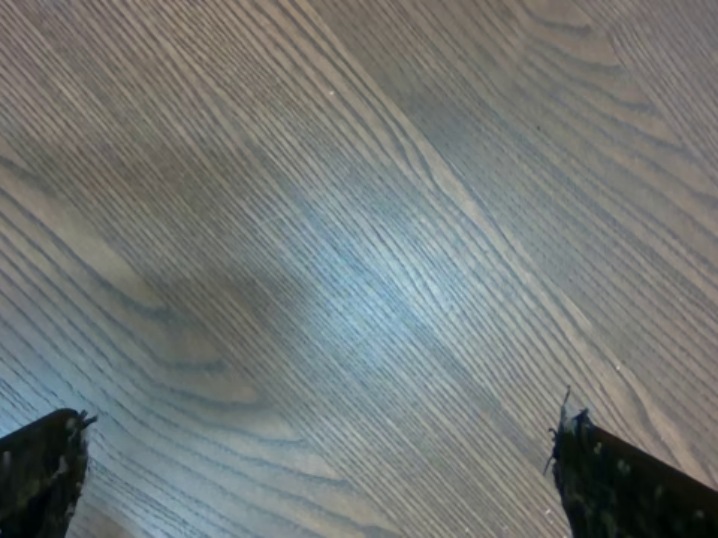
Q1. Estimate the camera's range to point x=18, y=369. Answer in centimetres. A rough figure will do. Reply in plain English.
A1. Seen from the camera, point x=18, y=369 lies at a depth of 23 centimetres.

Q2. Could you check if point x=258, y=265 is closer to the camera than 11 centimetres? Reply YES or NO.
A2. NO.

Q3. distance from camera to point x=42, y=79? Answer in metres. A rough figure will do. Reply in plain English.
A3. From the viewpoint of this photo, point x=42, y=79 is 0.23 metres away.

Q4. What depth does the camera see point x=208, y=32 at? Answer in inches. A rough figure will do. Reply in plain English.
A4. The camera sees point x=208, y=32 at a depth of 10 inches.

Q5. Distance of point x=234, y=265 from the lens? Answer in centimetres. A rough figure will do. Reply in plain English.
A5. Point x=234, y=265 is at a depth of 25 centimetres.

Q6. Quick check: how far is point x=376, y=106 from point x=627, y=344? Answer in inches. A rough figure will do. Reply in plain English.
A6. The distance separating point x=376, y=106 and point x=627, y=344 is roughly 8 inches.

